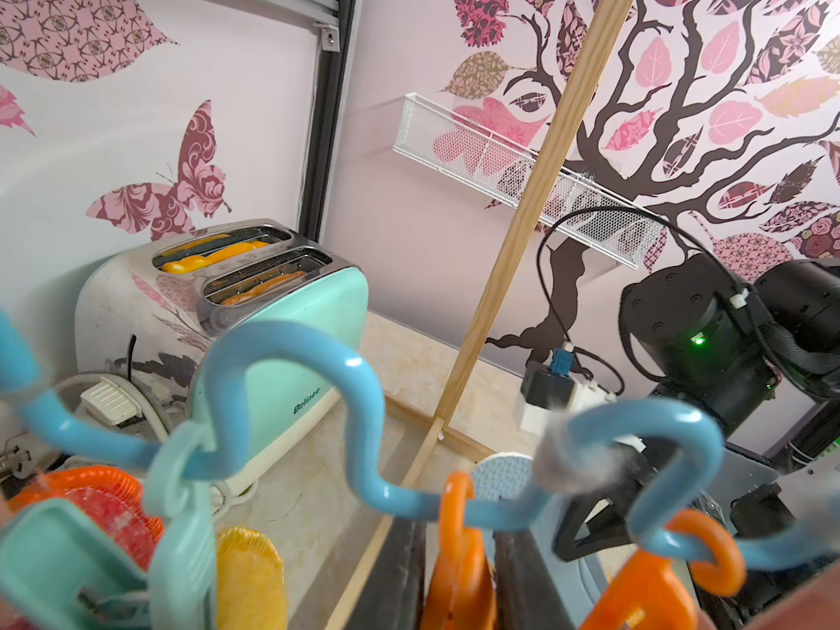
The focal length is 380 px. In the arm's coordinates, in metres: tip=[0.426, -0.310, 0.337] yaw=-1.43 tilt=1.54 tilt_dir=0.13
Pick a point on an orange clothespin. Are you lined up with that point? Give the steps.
Orange clothespin: pixel (457, 618)
Spot straight below the gripper: (453, 524)
Error right in the picture ≈ -0.001 m
Error up in the picture ≈ -0.020 m
Picture right, in the arm's axes = (cos(yaw), sin(yaw)) = (cos(-1.43), sin(-1.43)) = (0.140, -0.990)
Picture up, in the arm's axes = (-sin(yaw), cos(yaw)) = (0.990, 0.140)
Move = error right × picture right + error up × picture up = -0.001 × (0.140, -0.990) + (-0.020) × (0.990, 0.140) = (-0.020, -0.002) m
Target = tip + move = (0.426, -0.310) + (-0.020, -0.002) = (0.406, -0.312) m
Distance to move = √((-0.020)² + (-0.002)²) = 0.02010 m
Lined up (within 0.02 m)? 0.02010 ≥ 0.02, so no
